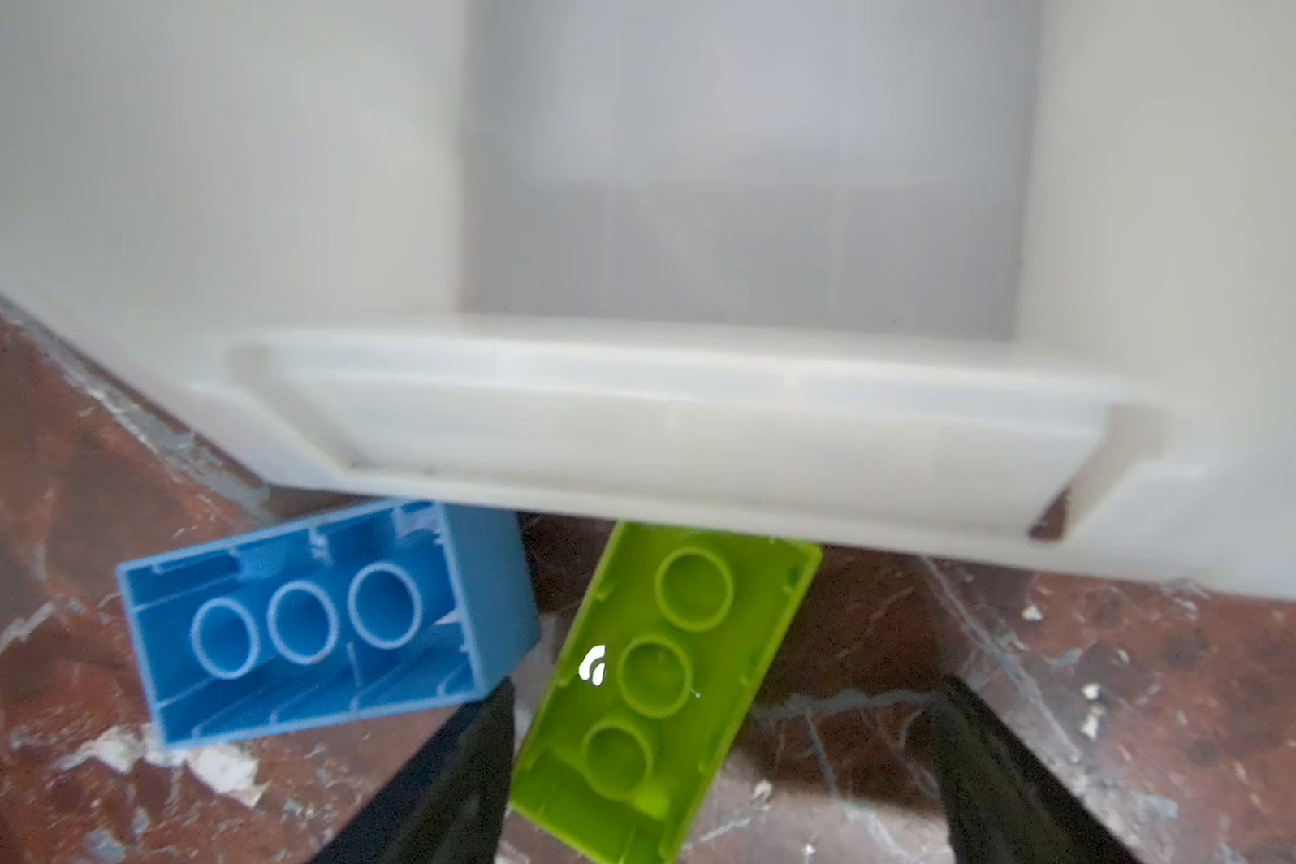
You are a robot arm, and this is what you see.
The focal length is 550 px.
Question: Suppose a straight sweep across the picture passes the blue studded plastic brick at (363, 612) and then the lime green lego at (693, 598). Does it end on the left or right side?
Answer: Right

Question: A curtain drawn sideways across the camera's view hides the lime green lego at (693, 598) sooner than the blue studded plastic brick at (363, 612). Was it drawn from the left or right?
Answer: Right

